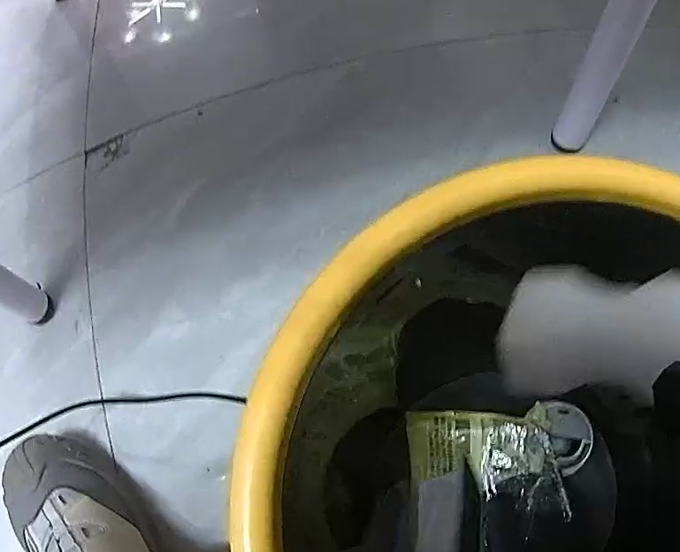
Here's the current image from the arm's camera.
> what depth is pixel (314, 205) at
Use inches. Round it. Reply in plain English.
Pixel (314, 205) has a depth from the camera of 18 inches.
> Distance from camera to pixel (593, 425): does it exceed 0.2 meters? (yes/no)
yes
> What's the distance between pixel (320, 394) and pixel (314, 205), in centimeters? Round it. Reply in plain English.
Pixel (320, 394) and pixel (314, 205) are 30 centimeters apart.
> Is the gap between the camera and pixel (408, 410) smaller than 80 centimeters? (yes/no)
yes
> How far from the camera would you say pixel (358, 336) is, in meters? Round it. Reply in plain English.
From the lens, pixel (358, 336) is about 0.18 meters away.
